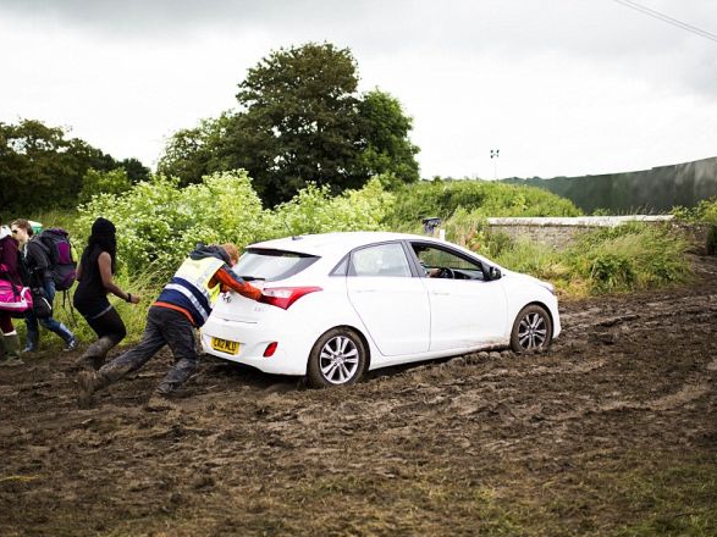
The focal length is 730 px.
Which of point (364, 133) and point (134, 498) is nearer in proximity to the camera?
point (134, 498)

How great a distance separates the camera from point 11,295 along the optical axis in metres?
8.42

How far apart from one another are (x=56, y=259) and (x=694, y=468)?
781cm

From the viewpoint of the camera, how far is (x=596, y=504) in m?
4.51

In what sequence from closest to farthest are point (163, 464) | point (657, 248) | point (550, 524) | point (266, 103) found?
point (550, 524) → point (163, 464) → point (657, 248) → point (266, 103)

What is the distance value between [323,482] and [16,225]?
22.3ft

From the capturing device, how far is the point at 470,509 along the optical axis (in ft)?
14.6

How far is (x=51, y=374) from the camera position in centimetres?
824

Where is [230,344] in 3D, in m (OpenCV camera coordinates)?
(-1.28, 0.76, 7.23)

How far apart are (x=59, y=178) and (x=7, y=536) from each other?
34431mm

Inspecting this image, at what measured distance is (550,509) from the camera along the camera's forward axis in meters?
4.45

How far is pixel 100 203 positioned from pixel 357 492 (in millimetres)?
9865

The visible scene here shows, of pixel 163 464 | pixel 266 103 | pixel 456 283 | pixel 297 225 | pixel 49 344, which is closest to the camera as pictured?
pixel 163 464

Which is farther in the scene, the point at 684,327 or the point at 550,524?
the point at 684,327

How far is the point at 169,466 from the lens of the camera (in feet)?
17.0

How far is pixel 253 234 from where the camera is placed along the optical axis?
12.7 meters

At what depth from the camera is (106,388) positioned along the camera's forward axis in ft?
24.8

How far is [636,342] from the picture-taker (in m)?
9.69

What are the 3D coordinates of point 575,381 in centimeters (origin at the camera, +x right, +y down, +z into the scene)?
(222, 115, 751)

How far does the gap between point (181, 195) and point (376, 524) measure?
9518mm

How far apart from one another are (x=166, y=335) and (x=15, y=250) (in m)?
2.80

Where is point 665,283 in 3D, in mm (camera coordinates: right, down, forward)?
(6664, 331, 16019)
